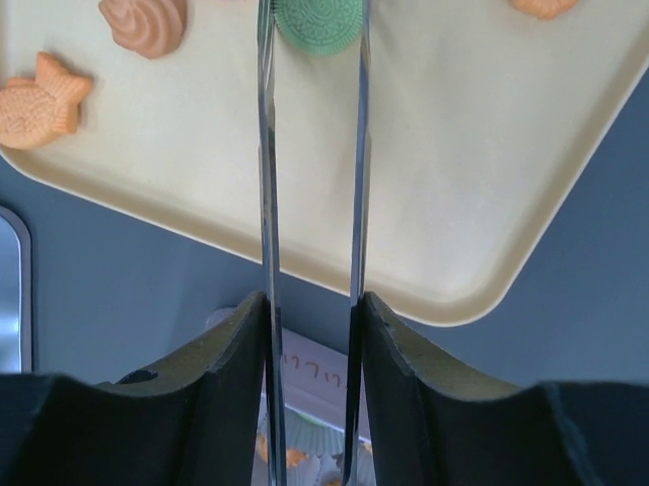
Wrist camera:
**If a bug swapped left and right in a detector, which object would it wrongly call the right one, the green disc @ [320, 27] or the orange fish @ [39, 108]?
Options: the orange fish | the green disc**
the orange fish

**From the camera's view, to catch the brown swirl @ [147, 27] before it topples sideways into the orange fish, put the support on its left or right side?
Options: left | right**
left

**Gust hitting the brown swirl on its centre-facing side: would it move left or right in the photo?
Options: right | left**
left

